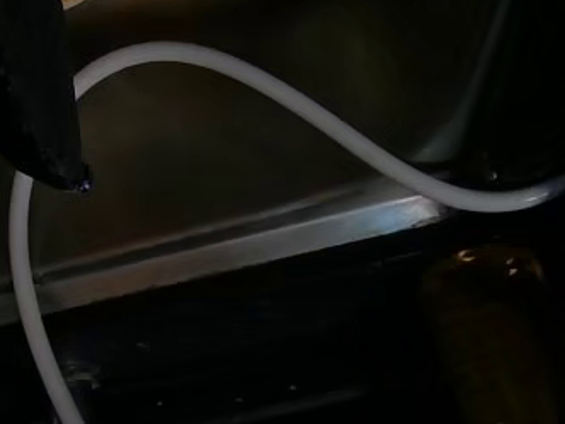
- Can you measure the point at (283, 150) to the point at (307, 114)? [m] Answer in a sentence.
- Taking depth into account, the point at (283, 150) and the point at (307, 114) are 0.03 m apart.
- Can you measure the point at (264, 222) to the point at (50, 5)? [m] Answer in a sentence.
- Taking depth into account, the point at (264, 222) and the point at (50, 5) are 0.30 m apart.
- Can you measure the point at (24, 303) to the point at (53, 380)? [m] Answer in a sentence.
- Taking depth into account, the point at (24, 303) and the point at (53, 380) are 0.05 m apart.
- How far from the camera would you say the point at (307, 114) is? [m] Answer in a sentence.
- Along the camera's viewing axis, the point at (307, 114) is 0.37 m out.
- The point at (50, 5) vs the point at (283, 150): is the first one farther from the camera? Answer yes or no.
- no
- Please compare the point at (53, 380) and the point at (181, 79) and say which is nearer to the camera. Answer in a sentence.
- In this photo, of the point at (53, 380) and the point at (181, 79), the one closer to the camera is the point at (53, 380).
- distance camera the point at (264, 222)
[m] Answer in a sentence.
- Measured from the camera, the point at (264, 222) is 0.39 m away.
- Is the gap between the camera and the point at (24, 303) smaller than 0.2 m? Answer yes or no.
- no
